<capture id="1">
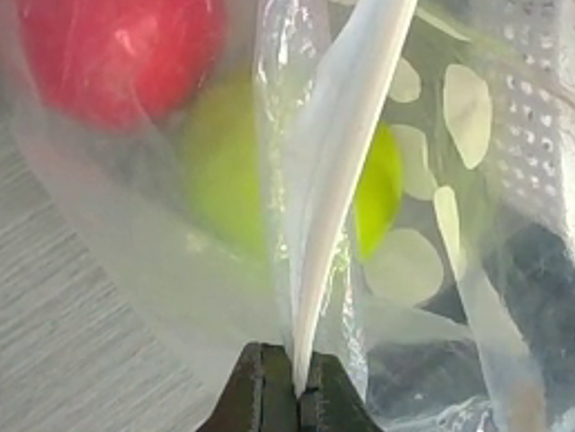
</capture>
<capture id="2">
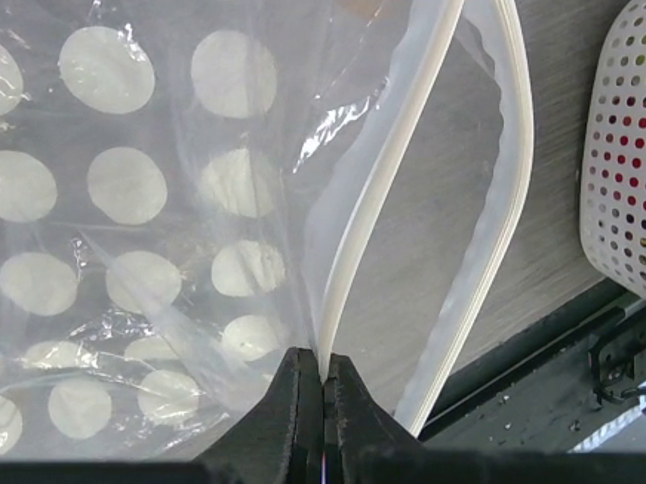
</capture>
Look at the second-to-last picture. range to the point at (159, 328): 364 mm
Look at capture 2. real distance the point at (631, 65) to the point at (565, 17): 51 mm
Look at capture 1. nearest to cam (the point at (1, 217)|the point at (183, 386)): the point at (1, 217)
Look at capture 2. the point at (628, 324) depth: 464 mm
